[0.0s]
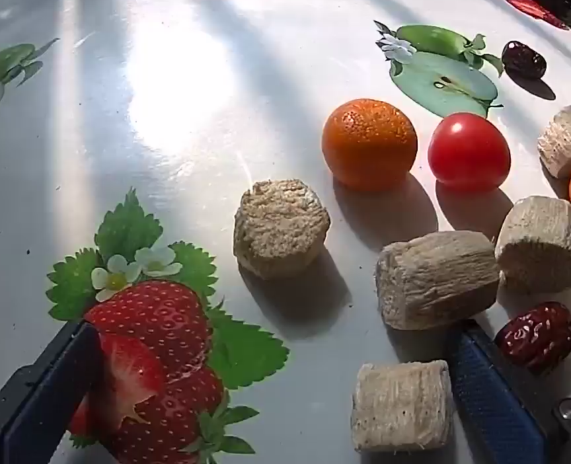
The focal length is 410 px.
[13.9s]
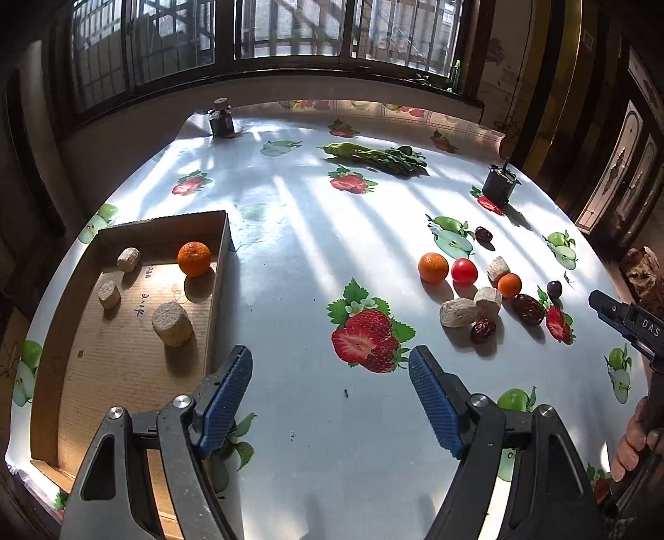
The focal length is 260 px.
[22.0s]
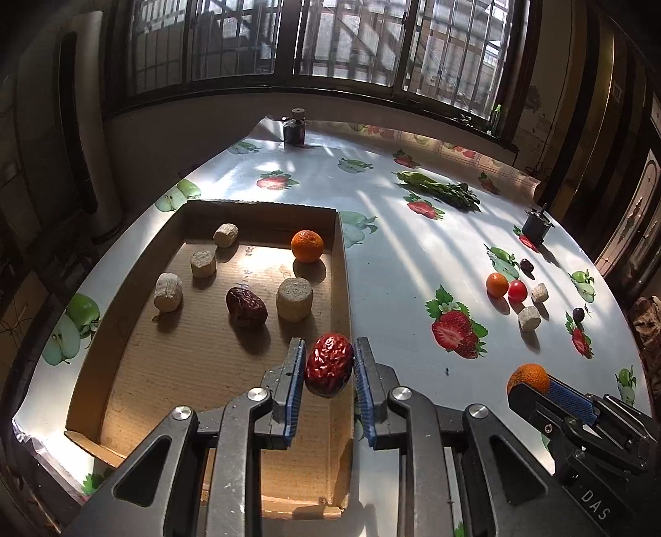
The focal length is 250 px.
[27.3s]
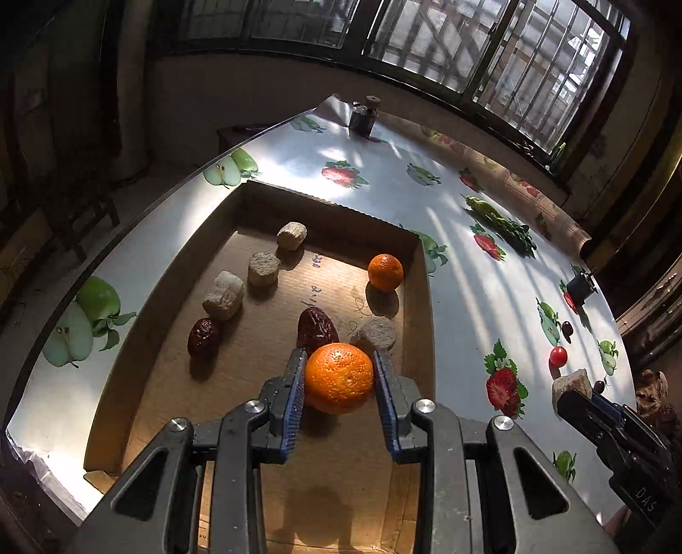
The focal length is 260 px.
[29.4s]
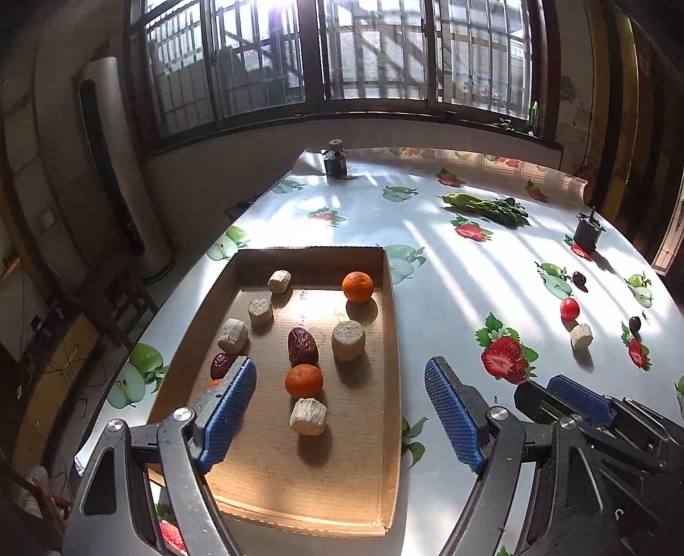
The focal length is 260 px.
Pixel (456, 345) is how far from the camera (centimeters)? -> 25.1cm.
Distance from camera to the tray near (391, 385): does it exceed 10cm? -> Yes.
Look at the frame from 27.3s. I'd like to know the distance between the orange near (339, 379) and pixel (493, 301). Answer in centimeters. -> 28.5cm.
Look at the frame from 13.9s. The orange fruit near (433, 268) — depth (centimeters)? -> 24.2cm.
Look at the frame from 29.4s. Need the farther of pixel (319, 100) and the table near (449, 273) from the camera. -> Pixel (319, 100).
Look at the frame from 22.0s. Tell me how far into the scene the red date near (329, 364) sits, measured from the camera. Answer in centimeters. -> 11.0cm.
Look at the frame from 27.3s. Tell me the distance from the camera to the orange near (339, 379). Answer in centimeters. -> 10.6cm.
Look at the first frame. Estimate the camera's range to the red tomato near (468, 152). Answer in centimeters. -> 12.8cm.
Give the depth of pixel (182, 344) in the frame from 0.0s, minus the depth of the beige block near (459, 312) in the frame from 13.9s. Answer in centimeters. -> -9.5cm.
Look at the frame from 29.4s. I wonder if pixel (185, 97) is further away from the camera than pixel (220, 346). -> Yes.
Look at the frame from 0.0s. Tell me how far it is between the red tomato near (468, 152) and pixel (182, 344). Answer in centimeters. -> 11.2cm.
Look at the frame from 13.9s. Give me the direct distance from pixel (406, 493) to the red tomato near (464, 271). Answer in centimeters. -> 21.8cm.
